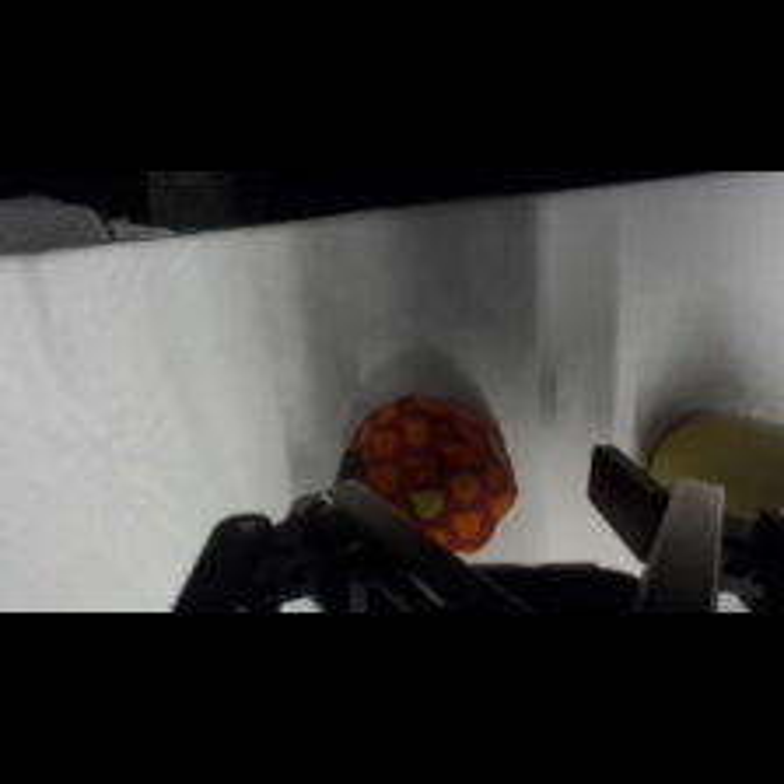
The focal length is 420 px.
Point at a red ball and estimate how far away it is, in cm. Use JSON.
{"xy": [428, 474], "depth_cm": 15.4}
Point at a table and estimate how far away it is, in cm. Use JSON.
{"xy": [159, 404], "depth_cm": 19.3}
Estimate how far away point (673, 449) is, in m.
0.194
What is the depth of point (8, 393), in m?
0.190
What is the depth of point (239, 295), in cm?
18.3
